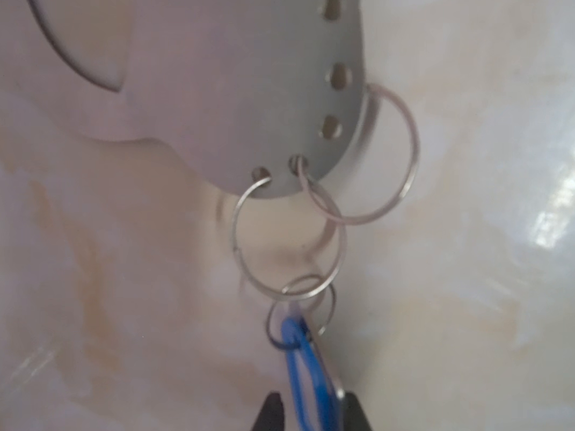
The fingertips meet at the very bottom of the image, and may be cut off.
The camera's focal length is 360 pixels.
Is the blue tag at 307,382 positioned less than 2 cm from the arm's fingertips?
yes
